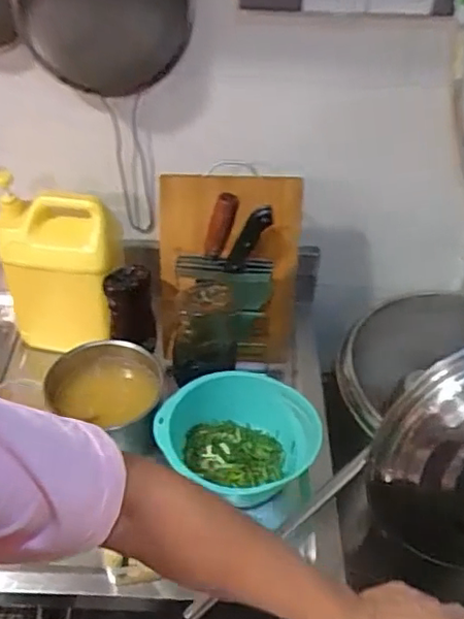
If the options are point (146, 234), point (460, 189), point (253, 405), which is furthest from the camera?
point (146, 234)

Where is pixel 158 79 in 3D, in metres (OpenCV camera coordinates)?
(-0.112, -0.341, 0.956)

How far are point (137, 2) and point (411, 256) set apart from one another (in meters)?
0.64

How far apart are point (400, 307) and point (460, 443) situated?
0.36 metres

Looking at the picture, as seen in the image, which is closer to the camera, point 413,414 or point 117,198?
point 413,414

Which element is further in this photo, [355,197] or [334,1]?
[355,197]

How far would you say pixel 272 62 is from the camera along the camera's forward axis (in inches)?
38.50

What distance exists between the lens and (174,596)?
30.26 inches

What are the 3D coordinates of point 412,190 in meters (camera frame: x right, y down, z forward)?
(0.317, -0.205, 1.115)

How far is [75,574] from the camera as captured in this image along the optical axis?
0.80 m

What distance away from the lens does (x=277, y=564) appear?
1.563ft

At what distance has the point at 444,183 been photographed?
3.600ft

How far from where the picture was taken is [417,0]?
0.86m

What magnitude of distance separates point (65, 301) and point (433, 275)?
68.2 centimetres

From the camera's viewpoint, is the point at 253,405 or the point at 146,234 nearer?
the point at 253,405

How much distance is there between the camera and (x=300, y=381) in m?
1.10

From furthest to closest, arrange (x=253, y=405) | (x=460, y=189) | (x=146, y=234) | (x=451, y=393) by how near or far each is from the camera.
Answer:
(x=146, y=234)
(x=460, y=189)
(x=253, y=405)
(x=451, y=393)

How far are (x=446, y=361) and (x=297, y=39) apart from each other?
1.664 feet

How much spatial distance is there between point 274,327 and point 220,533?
2.091 ft

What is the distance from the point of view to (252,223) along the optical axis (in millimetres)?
891

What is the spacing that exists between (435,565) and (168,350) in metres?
0.58

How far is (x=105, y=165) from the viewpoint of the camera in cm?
109.4

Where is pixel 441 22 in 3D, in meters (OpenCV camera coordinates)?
(0.283, -0.384, 0.883)
